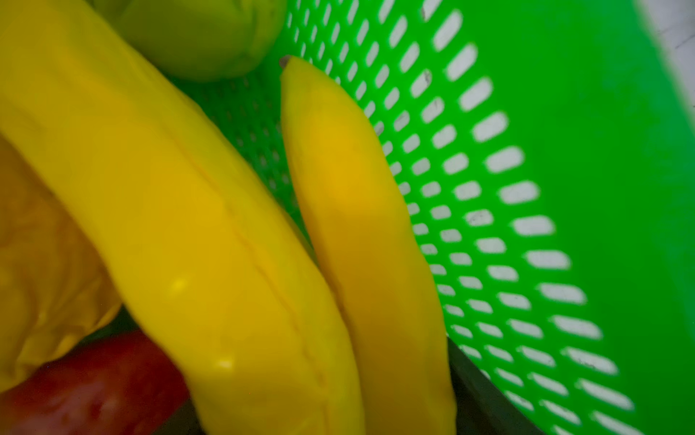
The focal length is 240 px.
camera range to the point at x=169, y=32 = 0.078m.
camera range to the point at x=471, y=250 = 0.075m.
camera range to the point at x=487, y=133 = 0.058m.
camera range to the point at x=487, y=189 = 0.063m.
camera range to the point at x=304, y=47 = 0.100m.
camera range to the point at x=230, y=15 = 0.080m.
est. distance the point at x=169, y=32 to the point at x=304, y=47 = 0.046m.
the point at x=437, y=183 range from camera = 0.076m.
